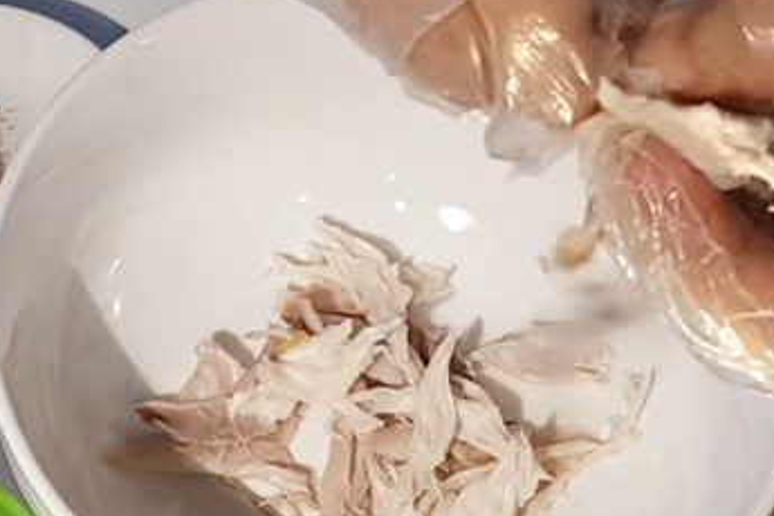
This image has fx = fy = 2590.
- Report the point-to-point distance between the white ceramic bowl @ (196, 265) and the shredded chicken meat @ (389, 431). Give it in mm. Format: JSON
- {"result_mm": 65}
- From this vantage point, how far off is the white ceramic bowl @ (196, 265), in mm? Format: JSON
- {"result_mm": 621}
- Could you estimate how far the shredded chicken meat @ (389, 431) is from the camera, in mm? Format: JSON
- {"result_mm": 600}
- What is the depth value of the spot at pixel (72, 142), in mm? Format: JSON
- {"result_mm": 596}
